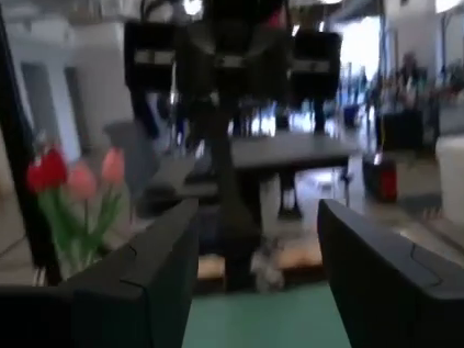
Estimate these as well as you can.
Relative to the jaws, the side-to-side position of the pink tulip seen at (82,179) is 19.8 cm to the left.
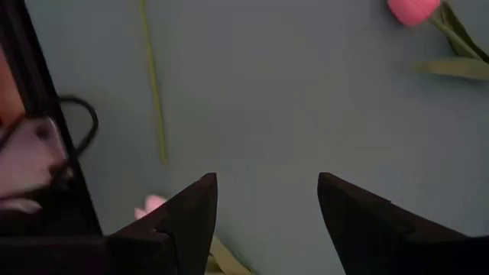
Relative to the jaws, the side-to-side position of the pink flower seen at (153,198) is 9.5 cm to the left.
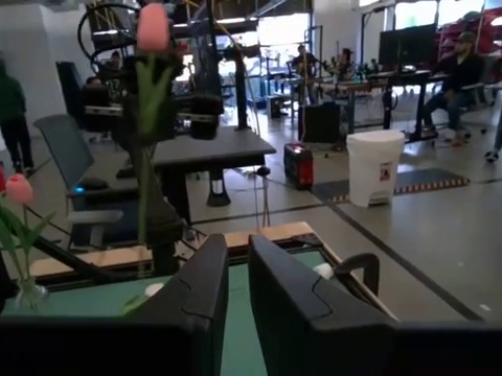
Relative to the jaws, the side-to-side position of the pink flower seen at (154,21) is 7.8 cm to the left.
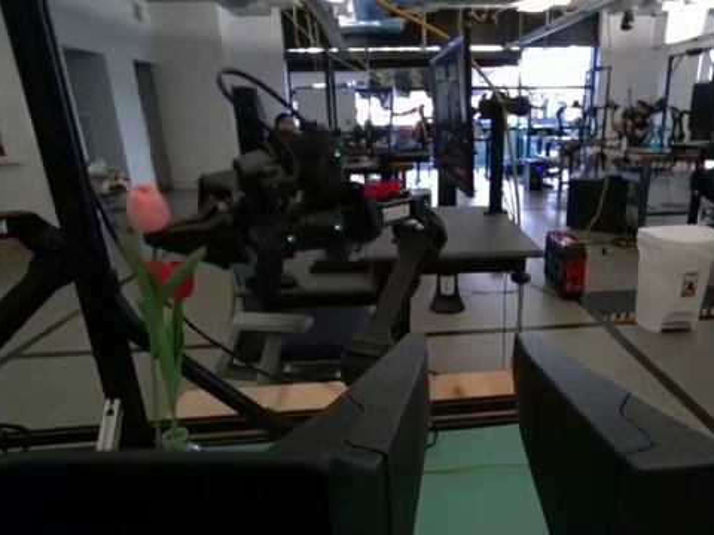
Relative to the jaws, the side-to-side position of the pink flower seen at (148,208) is 26.7 cm to the left.
